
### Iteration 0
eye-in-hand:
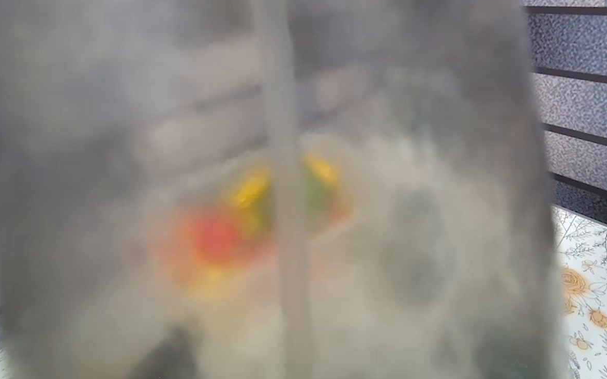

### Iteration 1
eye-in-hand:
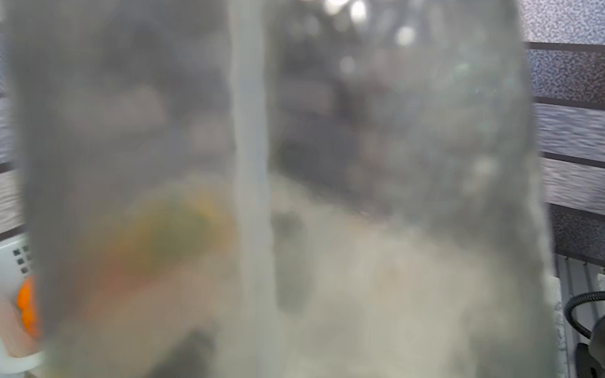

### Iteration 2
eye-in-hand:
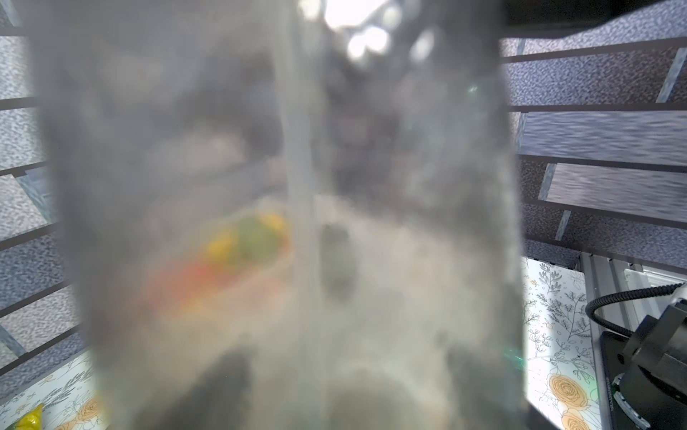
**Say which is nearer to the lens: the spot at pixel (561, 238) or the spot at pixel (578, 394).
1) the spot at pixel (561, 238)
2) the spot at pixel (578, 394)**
2

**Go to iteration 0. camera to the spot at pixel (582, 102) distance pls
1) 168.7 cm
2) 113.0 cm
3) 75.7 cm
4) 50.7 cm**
4

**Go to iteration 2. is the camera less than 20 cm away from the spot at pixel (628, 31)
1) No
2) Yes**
1

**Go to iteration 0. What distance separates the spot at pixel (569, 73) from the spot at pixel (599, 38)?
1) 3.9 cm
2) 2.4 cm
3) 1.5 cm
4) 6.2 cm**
4

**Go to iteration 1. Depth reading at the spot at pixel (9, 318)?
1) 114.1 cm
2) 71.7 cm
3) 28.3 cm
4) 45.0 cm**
4

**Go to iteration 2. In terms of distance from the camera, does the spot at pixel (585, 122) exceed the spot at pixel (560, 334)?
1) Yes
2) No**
1

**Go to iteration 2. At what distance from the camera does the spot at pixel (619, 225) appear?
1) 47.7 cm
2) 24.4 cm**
1

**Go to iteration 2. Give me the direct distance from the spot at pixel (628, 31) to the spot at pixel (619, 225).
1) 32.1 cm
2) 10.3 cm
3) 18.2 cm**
1

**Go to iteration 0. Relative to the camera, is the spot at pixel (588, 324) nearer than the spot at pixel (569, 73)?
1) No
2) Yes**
2

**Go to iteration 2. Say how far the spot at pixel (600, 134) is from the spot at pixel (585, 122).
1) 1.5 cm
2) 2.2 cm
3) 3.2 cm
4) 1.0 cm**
3

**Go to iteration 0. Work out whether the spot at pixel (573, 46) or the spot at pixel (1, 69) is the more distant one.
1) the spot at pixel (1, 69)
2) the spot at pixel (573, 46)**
2

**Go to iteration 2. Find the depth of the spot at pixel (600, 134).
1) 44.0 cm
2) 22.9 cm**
1

